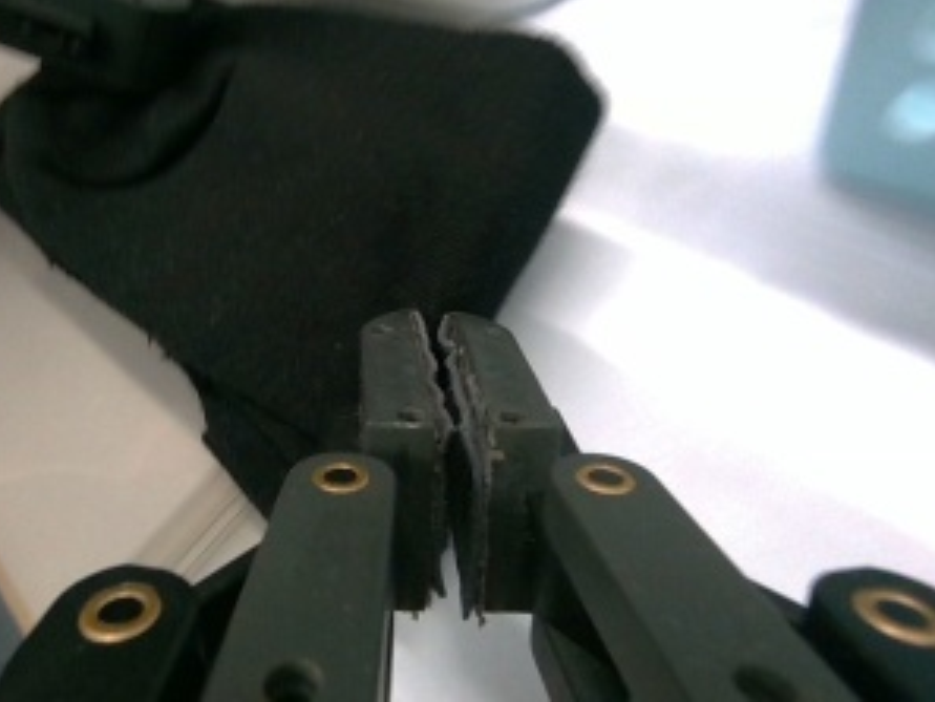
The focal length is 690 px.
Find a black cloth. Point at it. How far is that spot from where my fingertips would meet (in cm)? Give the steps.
Where the fingertips would meet: pixel (423, 364), depth ≈ 11.2 cm
Black cloth: pixel (275, 199), depth ≈ 12.9 cm
Ahead = object depth - fingertip depth = 12.9 - 11.2 = 1.7 cm
Right of the fingertips ≈ -2.7 cm
Down from the fingertips ≈ -3.0 cm
Total distance = sqrt(ahead^2 + right^2 + down^2) = sqrt(1.7^2 + (-2.7)^2 + (-3.0)^2) = 4.4 cm
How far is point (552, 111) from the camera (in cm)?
10.2
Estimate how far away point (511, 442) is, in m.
0.066
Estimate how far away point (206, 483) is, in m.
0.129
